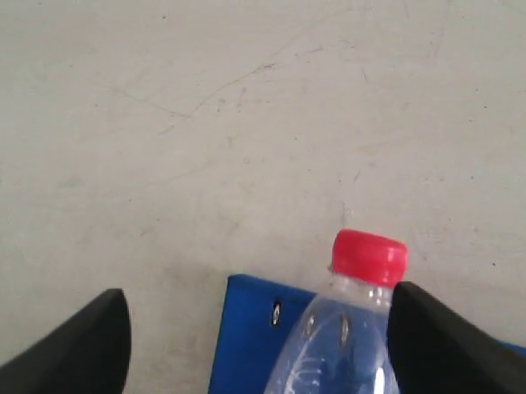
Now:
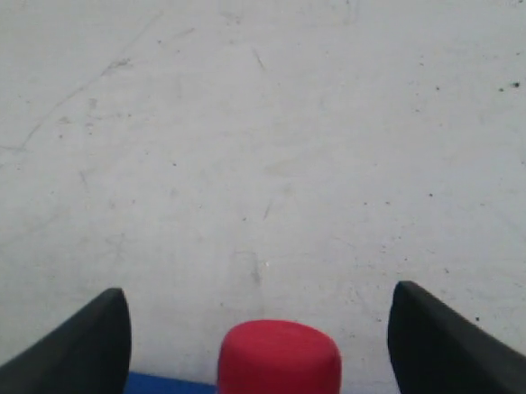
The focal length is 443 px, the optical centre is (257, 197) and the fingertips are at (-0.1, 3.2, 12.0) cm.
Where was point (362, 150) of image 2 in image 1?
[428, 142]
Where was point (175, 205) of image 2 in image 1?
[292, 166]
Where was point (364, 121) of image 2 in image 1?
[432, 123]
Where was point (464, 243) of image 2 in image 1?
[490, 213]
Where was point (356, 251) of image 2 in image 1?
[415, 210]
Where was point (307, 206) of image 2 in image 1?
[385, 176]
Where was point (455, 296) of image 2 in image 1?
[480, 247]
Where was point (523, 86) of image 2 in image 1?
out of view
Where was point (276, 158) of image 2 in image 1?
[367, 142]
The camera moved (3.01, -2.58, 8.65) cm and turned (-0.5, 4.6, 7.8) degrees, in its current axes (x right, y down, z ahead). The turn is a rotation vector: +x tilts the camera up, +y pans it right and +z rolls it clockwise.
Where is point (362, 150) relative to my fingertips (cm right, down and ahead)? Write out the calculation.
Match in image 1: (428, 142)
Lens distortion: small
With the camera's turn undone = (428, 142) rotated by (0.5, -4.6, -7.8) degrees = (380, 120)
Disparity in y = 120 - 150 = -30 px
Pixels from centre = 120 - 197 = -77 px
Depth = (focal length × move down - pixels from centre × move ahead) / disparity = (443 × (-2.58) - (-77) × 8.65) / (-30) = (-1142.94 - (-666.05)) / (-30) = -476.89 / (-30) = 15.9 cm
Right of the camera = (x - centre x) × depth / focal length = (362 - 257) × 15.9 / 443 = 3.8 cm
Down from the camera = (y - centre y) × depth / focal length = (150 - 197) × 15.9 / 443 = -1.7 cm
Offset = (right, down, depth) - fingertips = (3.8, -1.7, 15.9) - (-0.1, 3.2, 12.0) = (3.9, -4.9, 3.9) cm
Is that point where the fingertips would close? no
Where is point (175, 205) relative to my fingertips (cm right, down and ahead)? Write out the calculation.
Match in image 1: (292, 166)
Lens distortion: small
With the camera's turn undone = (292, 166) rotated by (0.5, -4.6, -7.8) degrees = (252, 160)
Disparity in x = 252 - 175 = 77 px
Pixels from centre = 252 - 257 = -5 px
Depth = (focal length × move right - pixels from centre × move ahead) / disparity = (443 × 3.01 - (-5) × 8.65) / 77 = (1333.43 - (-43.25)) / 77 = 1376.68 / 77 = 17.9 cm
Right of the camera = (x - centre x) × depth / focal length = (175 - 257) × 17.9 / 443 = -3.3 cm
Down from the camera = (y - centre y) × depth / focal length = (205 - 197) × 17.9 / 443 = 0.3 cm
Offset = (right, down, depth) - fingertips = (-3.3, 0.3, 17.9) - (-0.1, 3.2, 12.0) = (-3.2, -2.9, 5.9) cm
Is that point where the fingertips would close? no
